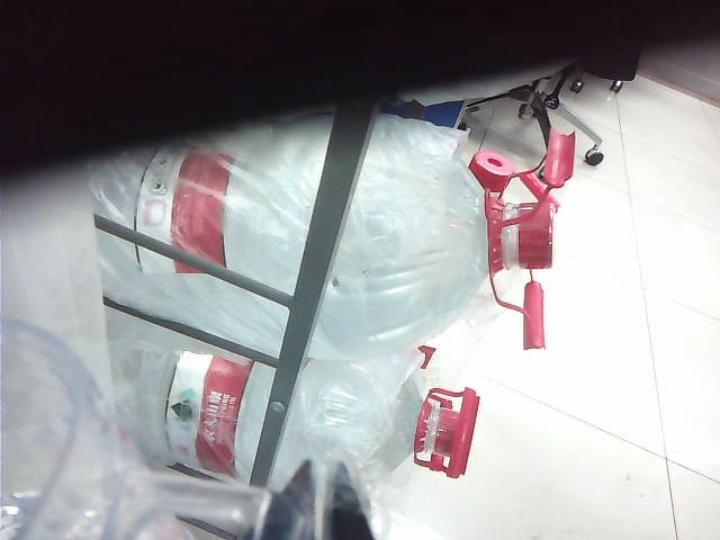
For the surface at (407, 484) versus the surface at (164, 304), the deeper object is the surface at (407, 484).
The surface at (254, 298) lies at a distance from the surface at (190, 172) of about 12 cm.
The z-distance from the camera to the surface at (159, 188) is 44 cm.
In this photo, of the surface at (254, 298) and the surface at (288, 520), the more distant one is the surface at (254, 298).
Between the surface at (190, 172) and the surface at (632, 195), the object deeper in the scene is the surface at (632, 195).
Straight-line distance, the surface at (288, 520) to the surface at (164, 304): 40 cm.
